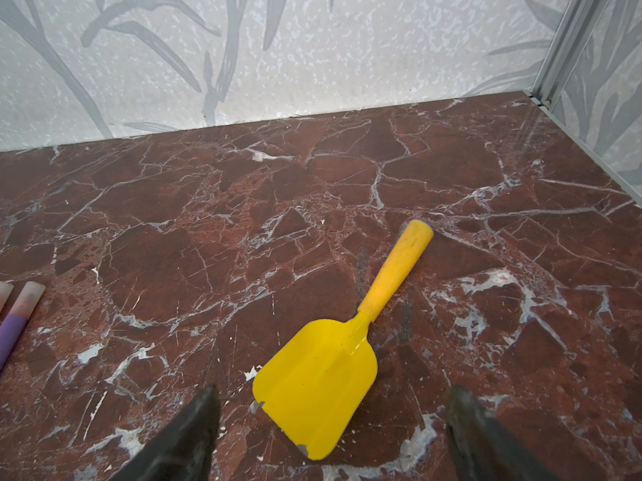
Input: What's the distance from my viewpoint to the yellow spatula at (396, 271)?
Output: 24 centimetres
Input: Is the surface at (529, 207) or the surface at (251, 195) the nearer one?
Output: the surface at (529, 207)
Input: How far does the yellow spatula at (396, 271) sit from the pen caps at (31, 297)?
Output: 37 centimetres
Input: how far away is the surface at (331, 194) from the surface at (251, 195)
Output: 11 centimetres
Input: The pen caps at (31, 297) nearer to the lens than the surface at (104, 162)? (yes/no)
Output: yes
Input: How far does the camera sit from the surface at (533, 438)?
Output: 18 centimetres
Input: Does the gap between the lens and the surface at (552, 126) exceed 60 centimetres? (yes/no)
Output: no
